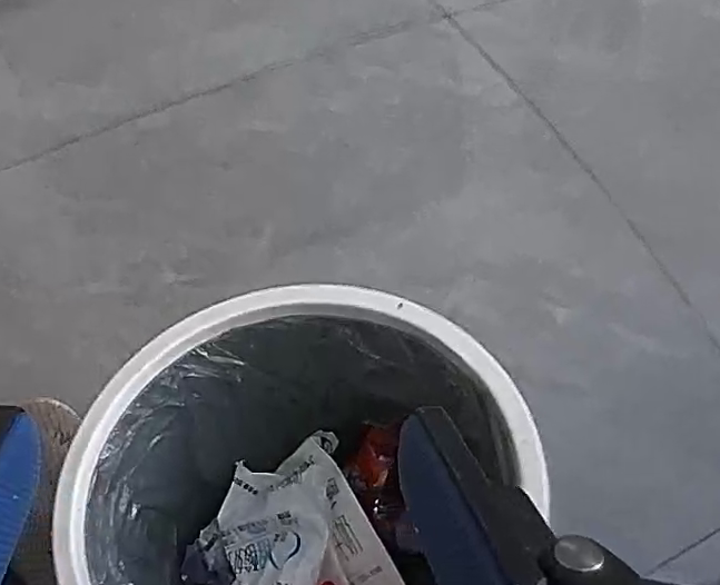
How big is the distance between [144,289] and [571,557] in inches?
28.48

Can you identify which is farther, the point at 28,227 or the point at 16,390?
the point at 28,227

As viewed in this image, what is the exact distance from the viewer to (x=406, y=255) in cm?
75.1

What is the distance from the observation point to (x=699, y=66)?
0.90 m

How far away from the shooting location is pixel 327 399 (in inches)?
18.27

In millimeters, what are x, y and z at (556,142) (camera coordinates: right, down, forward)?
(255, -182, 830)

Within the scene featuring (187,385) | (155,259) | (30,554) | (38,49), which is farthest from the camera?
(38,49)

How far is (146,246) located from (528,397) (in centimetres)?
46.9

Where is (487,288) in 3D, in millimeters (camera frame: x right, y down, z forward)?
(136, -3, 718)

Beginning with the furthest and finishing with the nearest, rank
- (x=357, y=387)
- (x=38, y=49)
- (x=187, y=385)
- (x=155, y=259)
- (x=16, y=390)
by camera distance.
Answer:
(x=38, y=49)
(x=155, y=259)
(x=16, y=390)
(x=357, y=387)
(x=187, y=385)

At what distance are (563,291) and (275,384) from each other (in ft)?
1.26

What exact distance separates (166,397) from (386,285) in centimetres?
37.2

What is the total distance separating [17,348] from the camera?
71.5 cm

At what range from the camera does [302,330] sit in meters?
0.41

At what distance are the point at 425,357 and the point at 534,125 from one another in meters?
0.56

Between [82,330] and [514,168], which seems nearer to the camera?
[82,330]

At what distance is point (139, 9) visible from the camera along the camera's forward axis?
113.3 centimetres

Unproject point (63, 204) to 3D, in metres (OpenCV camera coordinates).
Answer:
(-0.392, -0.117, 0.847)

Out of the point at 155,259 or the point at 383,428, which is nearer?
the point at 383,428

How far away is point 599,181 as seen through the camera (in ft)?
2.59

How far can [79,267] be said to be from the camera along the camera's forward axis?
779 mm

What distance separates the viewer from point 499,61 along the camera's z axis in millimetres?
933

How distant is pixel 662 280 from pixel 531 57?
405 mm
